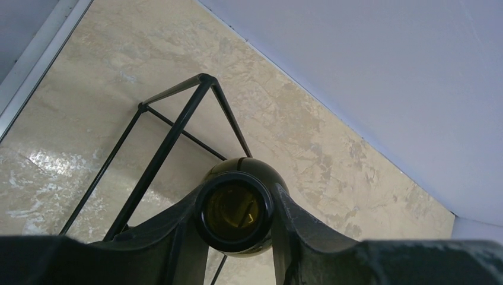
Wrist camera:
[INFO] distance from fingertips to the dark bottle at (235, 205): 0.037 m
